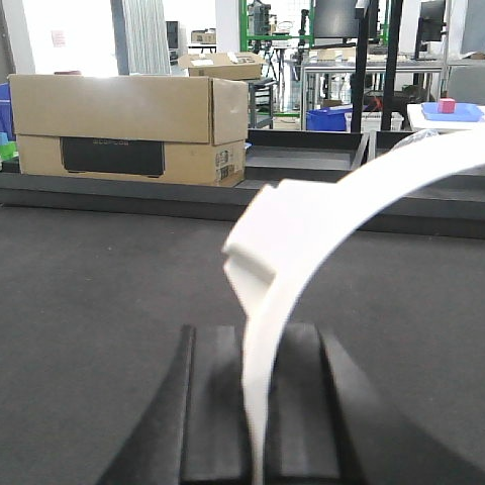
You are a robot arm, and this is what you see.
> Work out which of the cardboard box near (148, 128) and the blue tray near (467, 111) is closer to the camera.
The cardboard box
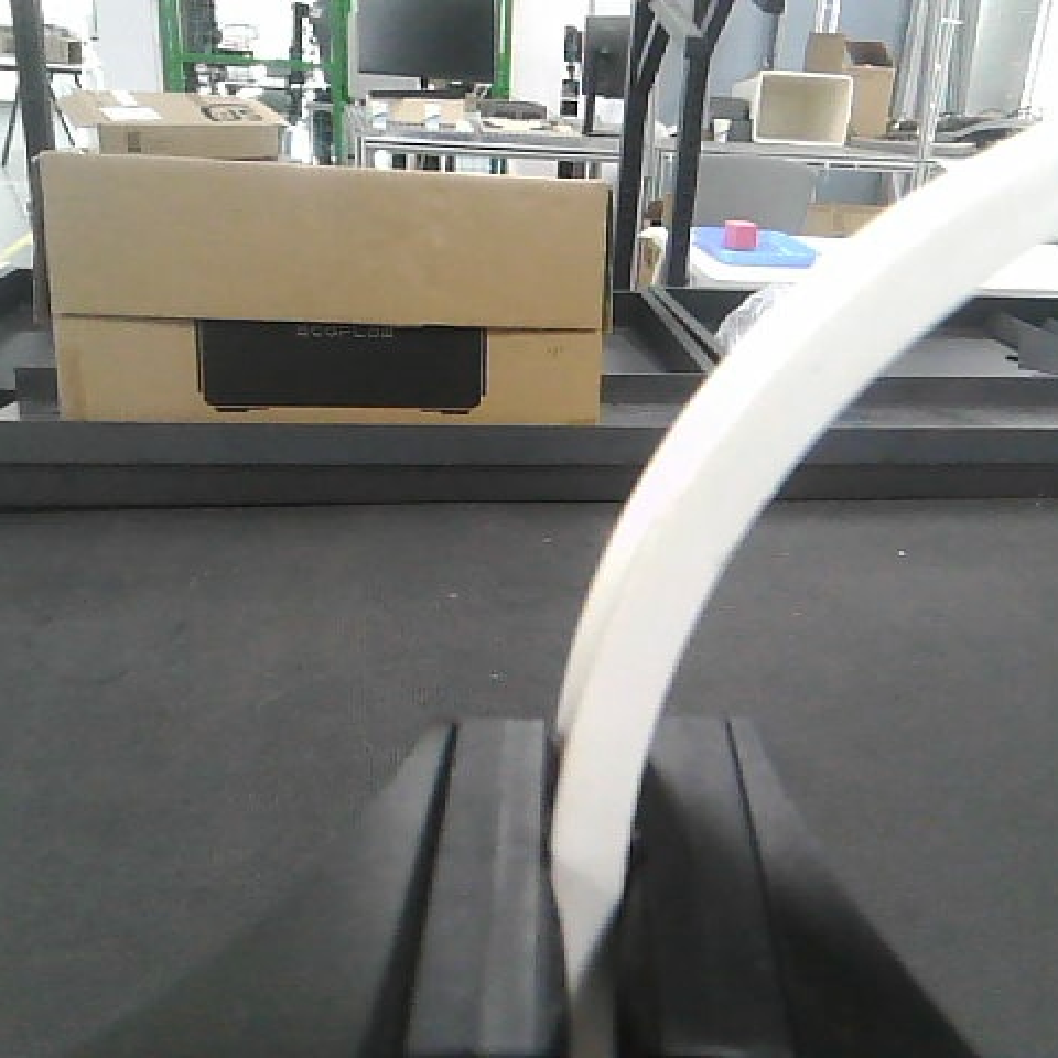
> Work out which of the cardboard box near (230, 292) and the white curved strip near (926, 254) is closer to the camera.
The white curved strip
